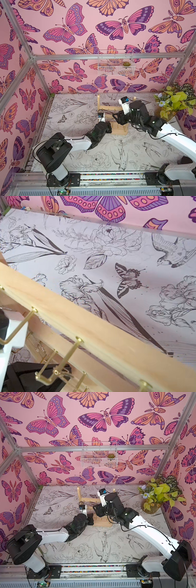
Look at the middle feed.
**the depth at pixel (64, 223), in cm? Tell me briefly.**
Pixel (64, 223) lies at roughly 58.0 cm from the camera.

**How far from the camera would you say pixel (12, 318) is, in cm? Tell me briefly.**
The range from the camera to pixel (12, 318) is 15.4 cm.

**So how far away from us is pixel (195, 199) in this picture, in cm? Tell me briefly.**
Along the camera's viewing axis, pixel (195, 199) is 47.6 cm out.

